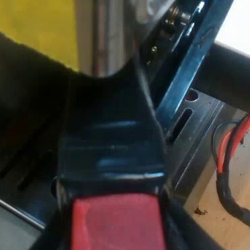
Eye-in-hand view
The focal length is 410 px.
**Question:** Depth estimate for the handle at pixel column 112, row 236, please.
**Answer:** 88 millimetres

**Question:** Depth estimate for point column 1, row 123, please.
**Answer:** 261 millimetres

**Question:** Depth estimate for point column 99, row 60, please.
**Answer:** 79 millimetres

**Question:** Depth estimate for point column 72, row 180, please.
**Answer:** 93 millimetres

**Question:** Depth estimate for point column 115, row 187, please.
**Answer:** 94 millimetres

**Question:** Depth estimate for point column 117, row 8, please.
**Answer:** 71 millimetres

